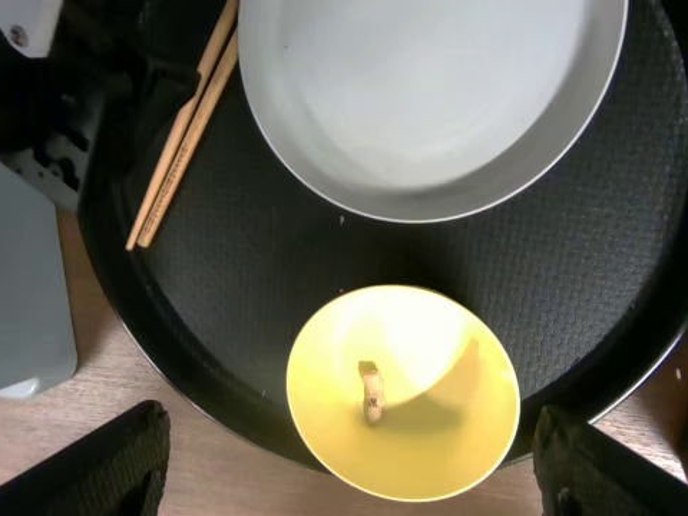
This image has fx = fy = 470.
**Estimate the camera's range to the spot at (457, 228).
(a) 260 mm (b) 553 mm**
(a)

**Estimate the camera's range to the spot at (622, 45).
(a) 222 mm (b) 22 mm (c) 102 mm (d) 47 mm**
(a)

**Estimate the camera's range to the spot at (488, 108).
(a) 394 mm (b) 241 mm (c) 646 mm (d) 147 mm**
(b)

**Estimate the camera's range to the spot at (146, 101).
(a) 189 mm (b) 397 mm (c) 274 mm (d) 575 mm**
(a)

